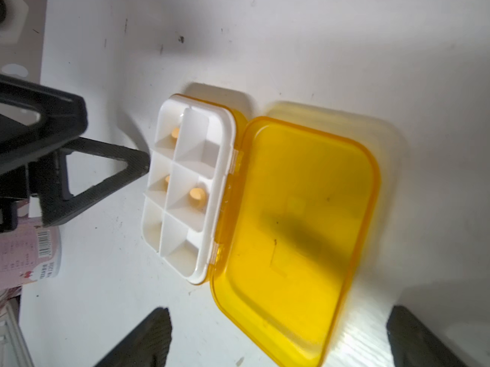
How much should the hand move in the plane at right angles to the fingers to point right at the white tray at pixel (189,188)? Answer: 55mm left, 15mm up
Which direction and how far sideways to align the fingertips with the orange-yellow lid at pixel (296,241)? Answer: 7mm right
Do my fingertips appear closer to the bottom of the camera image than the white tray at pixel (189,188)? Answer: yes
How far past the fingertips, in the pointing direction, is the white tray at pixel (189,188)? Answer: 69mm
